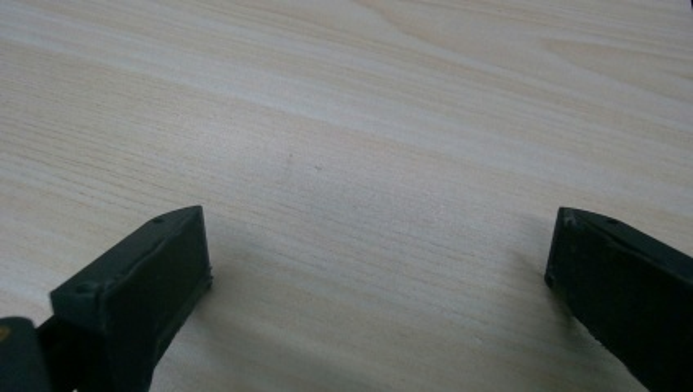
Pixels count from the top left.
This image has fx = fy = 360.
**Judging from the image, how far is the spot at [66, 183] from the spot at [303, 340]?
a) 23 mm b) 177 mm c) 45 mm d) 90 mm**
d

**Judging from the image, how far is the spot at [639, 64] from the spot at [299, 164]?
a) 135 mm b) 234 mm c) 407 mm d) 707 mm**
a

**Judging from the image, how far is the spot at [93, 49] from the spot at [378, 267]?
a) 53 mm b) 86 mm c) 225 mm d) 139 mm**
d

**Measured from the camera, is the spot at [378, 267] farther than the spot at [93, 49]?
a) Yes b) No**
b

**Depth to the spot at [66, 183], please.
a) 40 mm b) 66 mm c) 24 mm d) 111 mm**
d

